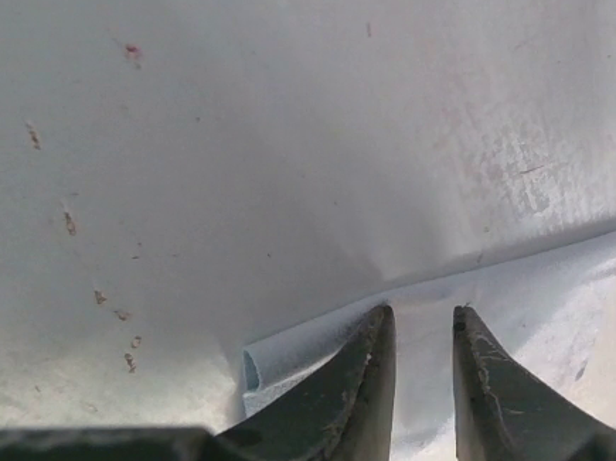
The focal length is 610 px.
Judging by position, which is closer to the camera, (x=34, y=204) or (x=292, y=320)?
(x=34, y=204)

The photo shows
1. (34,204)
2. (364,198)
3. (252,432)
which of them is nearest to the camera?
(252,432)

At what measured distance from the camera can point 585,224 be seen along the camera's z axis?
17.6 centimetres

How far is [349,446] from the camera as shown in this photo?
6.9cm

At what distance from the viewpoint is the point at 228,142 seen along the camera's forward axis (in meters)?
0.110

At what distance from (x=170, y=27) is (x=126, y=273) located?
0.139 ft

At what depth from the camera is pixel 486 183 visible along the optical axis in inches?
5.71

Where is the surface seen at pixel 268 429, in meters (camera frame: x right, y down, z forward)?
(-0.005, 0.025, 0.077)

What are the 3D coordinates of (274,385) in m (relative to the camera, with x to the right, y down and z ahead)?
(-0.007, 0.035, 0.141)

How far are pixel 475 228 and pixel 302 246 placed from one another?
0.049 metres

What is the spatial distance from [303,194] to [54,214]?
43 mm

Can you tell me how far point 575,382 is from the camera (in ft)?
0.739

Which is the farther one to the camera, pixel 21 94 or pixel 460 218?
pixel 460 218

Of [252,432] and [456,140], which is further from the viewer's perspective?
[456,140]

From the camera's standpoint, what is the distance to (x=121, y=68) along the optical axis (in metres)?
0.096

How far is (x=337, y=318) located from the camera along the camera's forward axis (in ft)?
0.465

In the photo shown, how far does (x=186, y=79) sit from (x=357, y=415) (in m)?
0.058

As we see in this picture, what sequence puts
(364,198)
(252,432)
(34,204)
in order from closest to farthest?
(252,432) < (34,204) < (364,198)

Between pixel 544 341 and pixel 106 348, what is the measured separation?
14.0cm

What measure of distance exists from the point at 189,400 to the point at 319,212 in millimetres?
48

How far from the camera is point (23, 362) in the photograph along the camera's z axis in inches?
4.41

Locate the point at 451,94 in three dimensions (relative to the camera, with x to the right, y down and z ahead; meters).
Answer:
(0.030, -0.029, 0.127)

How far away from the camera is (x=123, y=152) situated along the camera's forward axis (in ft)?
0.336
